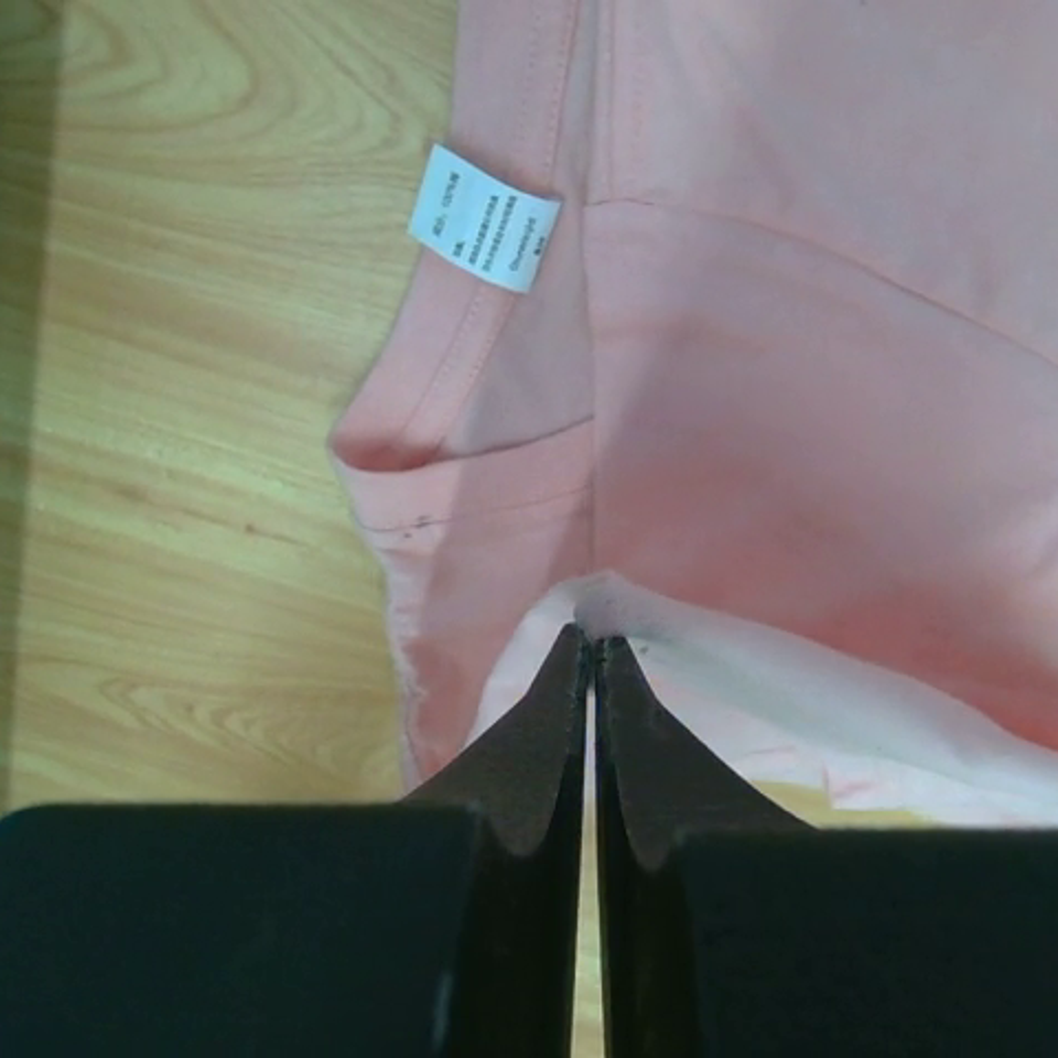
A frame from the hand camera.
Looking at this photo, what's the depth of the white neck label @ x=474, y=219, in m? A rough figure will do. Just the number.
0.22
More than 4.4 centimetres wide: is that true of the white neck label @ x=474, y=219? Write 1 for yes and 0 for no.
0
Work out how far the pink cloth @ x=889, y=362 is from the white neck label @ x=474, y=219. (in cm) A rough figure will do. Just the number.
12
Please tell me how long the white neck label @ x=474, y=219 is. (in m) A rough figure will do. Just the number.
0.03
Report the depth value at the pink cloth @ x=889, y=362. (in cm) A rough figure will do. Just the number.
24
